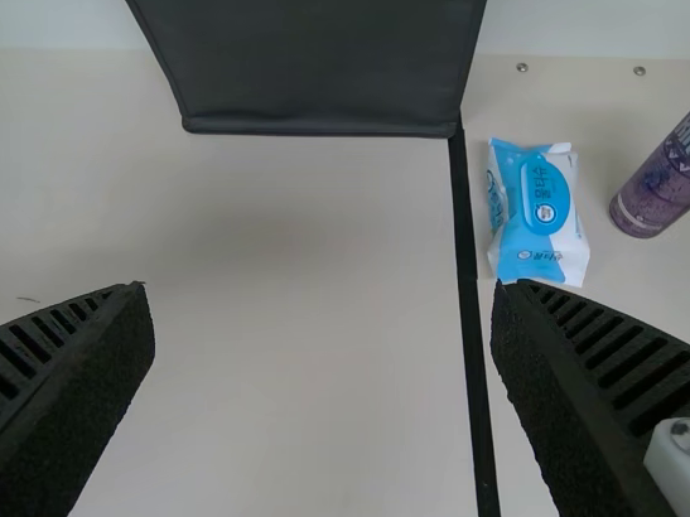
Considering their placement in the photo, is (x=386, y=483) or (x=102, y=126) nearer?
(x=386, y=483)

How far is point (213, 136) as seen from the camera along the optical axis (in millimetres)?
541

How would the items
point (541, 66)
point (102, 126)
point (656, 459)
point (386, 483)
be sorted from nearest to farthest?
point (656, 459), point (386, 483), point (102, 126), point (541, 66)

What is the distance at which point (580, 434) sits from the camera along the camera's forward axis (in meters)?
0.071

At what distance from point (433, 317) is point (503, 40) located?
353 mm

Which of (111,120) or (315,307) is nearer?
(315,307)

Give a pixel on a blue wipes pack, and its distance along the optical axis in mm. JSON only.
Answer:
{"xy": [540, 213], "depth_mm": 436}

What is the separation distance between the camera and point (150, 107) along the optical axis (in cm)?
55.8

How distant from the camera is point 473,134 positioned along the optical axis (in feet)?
1.788

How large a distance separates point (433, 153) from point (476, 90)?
0.107 m

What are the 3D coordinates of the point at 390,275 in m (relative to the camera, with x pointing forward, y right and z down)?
(0.472, 0.043, 0.016)

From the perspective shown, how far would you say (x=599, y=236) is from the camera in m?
0.489

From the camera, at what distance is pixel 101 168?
0.524 meters

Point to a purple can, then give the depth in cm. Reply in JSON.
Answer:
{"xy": [685, 170], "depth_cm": 39.2}

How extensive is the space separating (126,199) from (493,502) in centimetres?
44.1

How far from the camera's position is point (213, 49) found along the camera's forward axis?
17.67 inches

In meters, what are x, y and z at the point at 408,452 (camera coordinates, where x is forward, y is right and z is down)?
(0.405, 0.052, 0.160)

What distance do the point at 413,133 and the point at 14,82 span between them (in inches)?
18.12

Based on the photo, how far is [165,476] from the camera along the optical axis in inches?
15.67
